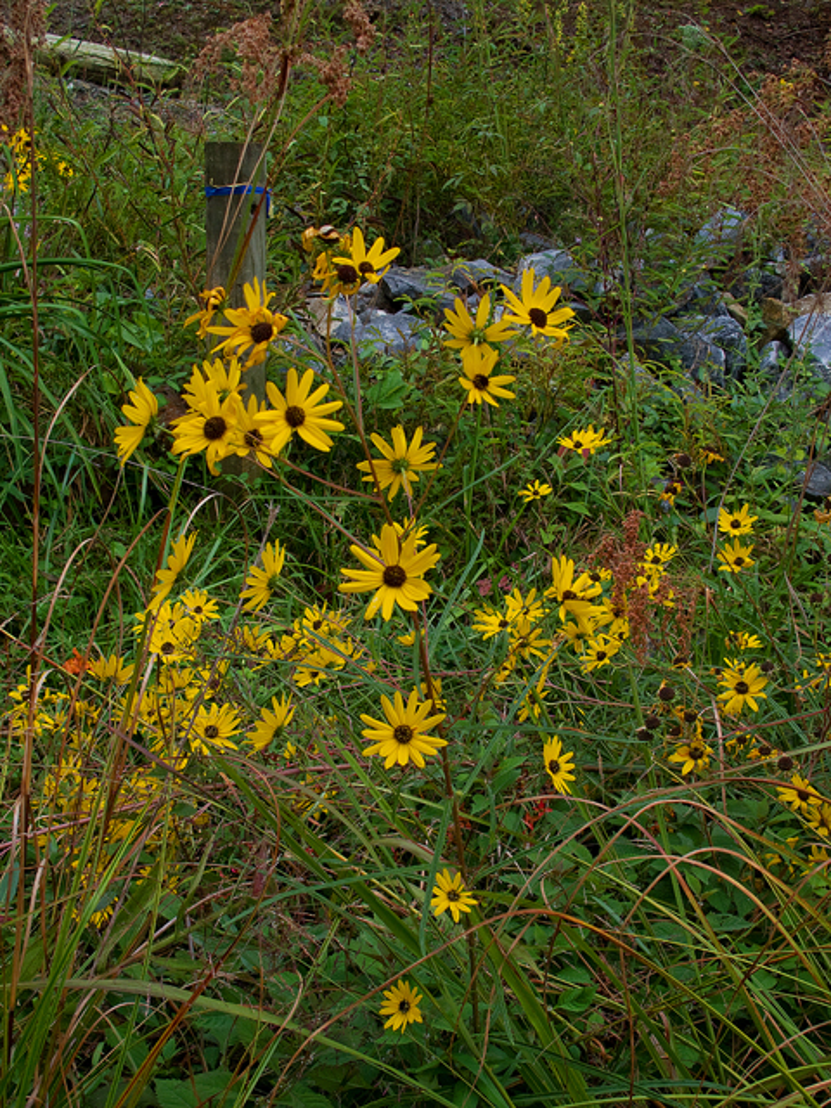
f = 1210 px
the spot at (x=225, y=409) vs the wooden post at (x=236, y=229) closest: The spot at (x=225, y=409).
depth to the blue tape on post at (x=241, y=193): 1.64 m.
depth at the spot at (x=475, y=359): 0.96 m.
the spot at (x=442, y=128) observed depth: 2.48 m.
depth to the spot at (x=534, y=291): 0.99 m.
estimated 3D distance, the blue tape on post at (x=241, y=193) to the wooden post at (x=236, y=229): 0.09 m.
